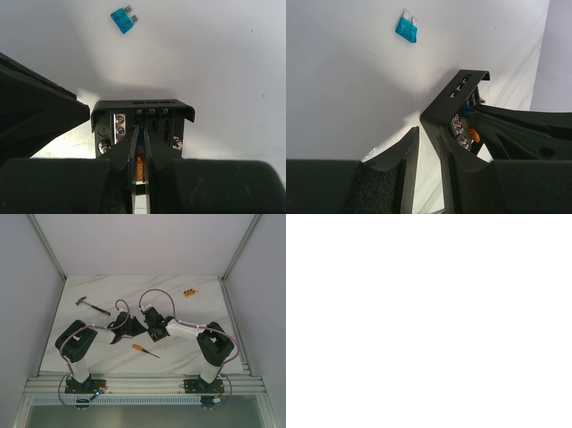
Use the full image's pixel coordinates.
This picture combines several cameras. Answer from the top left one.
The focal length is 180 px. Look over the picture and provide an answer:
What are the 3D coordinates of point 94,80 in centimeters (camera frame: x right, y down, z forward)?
(-4.6, -2.6, 16.1)

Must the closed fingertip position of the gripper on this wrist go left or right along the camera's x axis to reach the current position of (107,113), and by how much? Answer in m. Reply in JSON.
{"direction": "left", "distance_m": 0.025}

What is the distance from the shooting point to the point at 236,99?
0.20 metres

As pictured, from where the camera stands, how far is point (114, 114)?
0.476 ft

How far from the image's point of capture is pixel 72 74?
0.514ft

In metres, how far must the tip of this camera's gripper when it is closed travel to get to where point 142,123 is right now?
0.006

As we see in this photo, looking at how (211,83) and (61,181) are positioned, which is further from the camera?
(211,83)

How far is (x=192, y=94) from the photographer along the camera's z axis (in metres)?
0.18

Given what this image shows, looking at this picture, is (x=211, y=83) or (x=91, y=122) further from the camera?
(x=211, y=83)

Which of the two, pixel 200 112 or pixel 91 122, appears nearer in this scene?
pixel 91 122

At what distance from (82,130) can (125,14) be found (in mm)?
114

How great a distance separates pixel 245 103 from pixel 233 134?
39mm

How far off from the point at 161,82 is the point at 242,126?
0.374 feet

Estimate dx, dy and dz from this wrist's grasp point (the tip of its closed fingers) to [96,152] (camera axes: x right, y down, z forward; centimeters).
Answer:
(-3.7, 2.1, 0.6)

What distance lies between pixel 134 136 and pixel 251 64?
155 millimetres

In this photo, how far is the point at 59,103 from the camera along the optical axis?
10.3cm

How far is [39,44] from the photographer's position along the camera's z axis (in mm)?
146

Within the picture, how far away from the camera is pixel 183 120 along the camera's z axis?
16.7 cm

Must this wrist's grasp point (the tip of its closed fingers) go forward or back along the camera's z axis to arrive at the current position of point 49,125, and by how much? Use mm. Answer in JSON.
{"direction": "back", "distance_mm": 44}

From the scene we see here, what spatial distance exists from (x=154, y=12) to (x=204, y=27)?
51 millimetres

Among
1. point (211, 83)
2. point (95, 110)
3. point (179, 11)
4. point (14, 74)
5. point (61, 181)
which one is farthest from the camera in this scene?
point (211, 83)

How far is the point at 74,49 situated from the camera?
0.15 metres

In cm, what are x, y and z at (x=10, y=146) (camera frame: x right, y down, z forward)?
(-7.1, 2.0, 9.2)

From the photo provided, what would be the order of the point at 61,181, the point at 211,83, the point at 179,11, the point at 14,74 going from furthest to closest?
the point at 211,83 → the point at 179,11 → the point at 14,74 → the point at 61,181

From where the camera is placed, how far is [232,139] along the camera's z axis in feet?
0.68

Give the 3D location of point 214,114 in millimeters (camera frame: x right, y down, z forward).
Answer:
(78, 7, 194)

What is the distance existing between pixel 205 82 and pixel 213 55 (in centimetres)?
2.8
